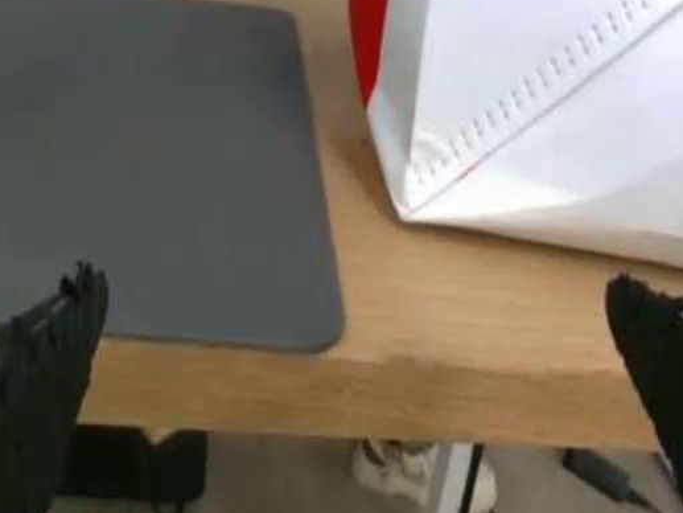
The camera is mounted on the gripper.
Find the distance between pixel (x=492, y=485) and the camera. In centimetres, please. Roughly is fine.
126 centimetres
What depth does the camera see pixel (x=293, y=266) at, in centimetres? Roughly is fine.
20 centimetres
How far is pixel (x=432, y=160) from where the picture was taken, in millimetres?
214 millimetres
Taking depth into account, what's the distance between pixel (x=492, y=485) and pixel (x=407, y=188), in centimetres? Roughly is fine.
114 centimetres
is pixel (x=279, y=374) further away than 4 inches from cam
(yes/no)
yes
